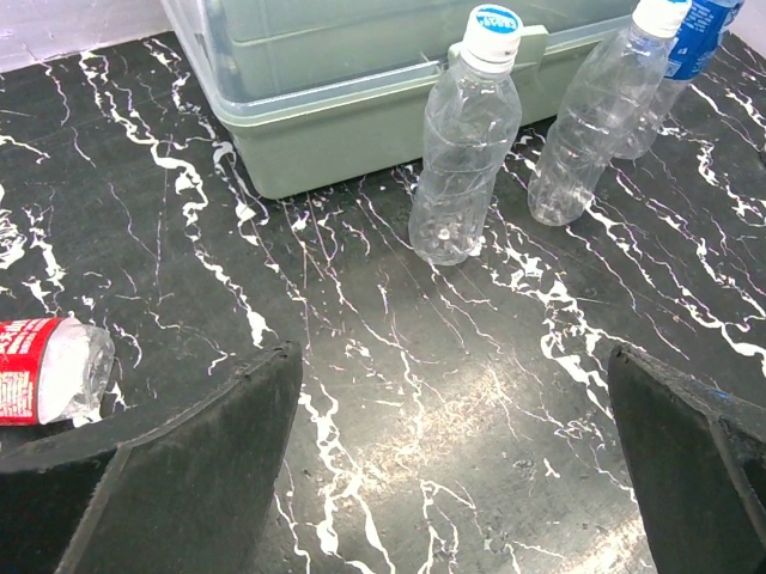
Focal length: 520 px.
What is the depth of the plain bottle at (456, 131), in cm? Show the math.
Physical size ≈ 5.8 cm
Edge pixels: (425, 120), (509, 150)
Size in the image = √((509 - 425)² + (150 - 120)²) = 89 px
Distance = focal length × physical size / size in the image = 520 × 5.8 / 89 = 33.9 cm
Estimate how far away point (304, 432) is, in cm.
36.3
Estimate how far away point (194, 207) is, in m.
0.438
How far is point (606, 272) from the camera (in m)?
0.472
